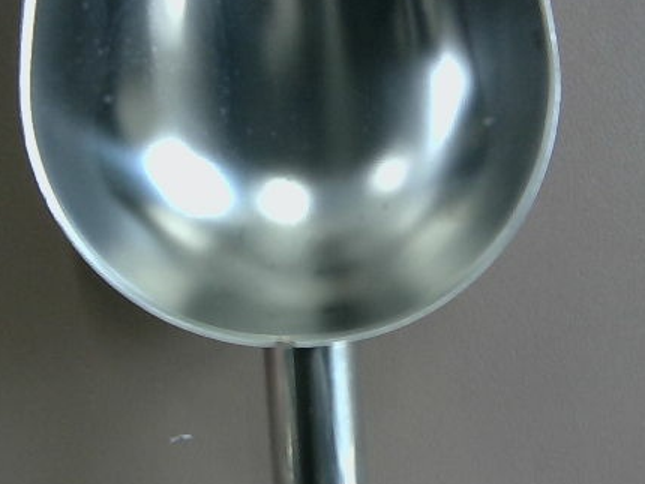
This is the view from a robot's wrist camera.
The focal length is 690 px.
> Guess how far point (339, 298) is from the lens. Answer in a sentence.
The estimated depth of point (339, 298) from the camera is 136 millimeters.
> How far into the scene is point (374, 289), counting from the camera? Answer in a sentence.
The depth of point (374, 289) is 137 millimeters.
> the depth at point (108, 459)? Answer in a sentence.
The z-distance from the camera to point (108, 459) is 180 millimeters.
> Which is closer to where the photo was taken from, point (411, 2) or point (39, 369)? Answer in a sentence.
Between point (411, 2) and point (39, 369), the one that comes first in depth is point (411, 2).
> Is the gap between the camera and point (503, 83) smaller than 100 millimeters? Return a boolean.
False
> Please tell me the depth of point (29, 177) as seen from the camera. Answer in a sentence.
The z-distance from the camera to point (29, 177) is 163 millimeters.
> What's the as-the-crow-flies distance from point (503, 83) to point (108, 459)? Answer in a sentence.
A string stretched from point (503, 83) to point (108, 459) would measure 133 millimeters.
